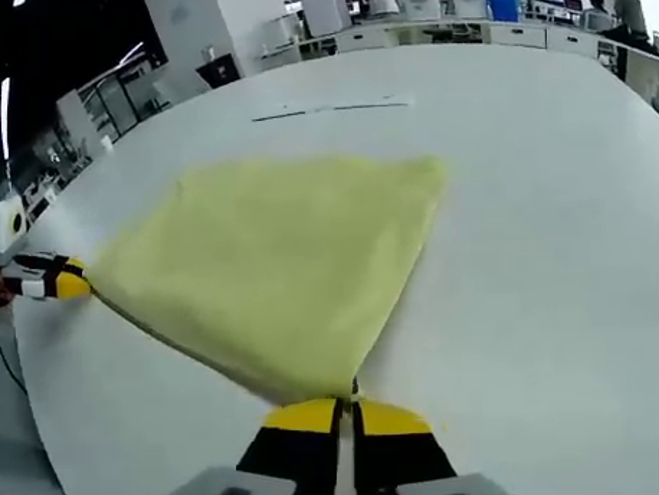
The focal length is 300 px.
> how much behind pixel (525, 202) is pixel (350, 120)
197 mm
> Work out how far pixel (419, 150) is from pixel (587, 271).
195 mm
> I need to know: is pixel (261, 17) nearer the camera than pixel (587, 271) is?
nope
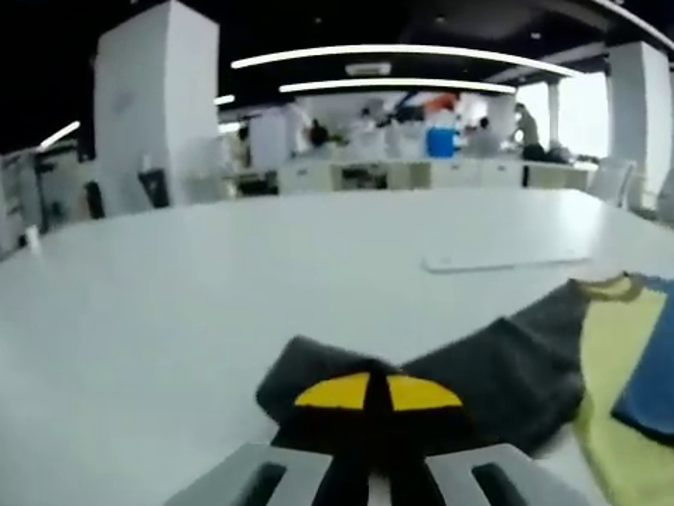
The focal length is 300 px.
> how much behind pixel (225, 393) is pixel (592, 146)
3180 mm
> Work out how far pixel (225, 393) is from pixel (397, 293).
219 mm
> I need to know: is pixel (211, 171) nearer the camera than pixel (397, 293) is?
nope
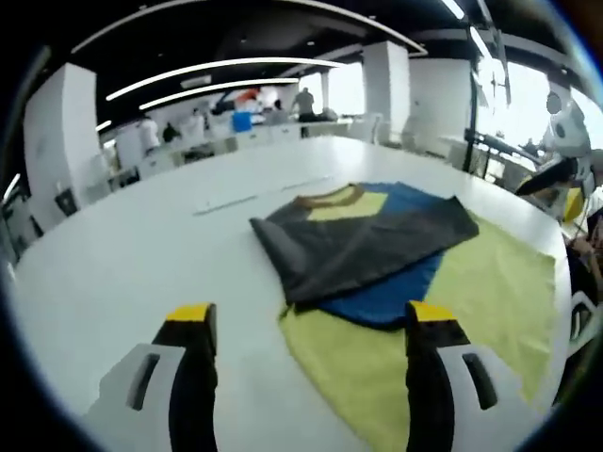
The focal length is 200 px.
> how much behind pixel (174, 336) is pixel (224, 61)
3260 mm
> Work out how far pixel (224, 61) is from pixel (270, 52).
1151 mm
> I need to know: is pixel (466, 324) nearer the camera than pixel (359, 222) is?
yep
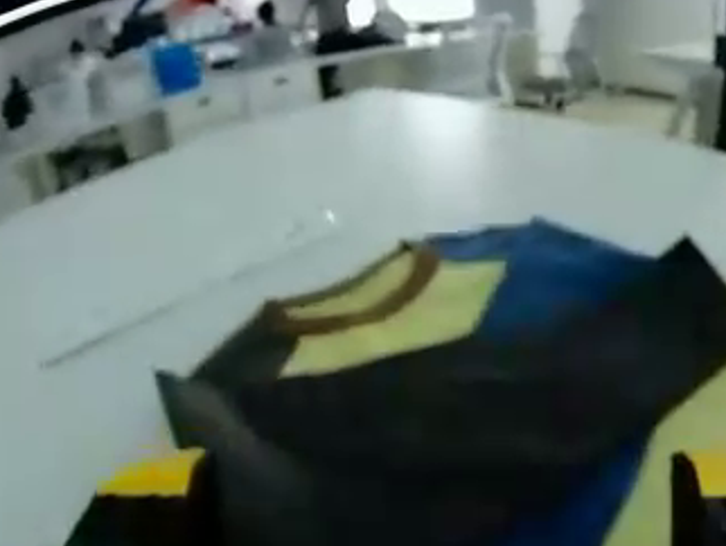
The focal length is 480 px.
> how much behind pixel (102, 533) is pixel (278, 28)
3655 mm
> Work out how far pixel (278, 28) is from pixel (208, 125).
2158 mm
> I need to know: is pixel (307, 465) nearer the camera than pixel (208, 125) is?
yep
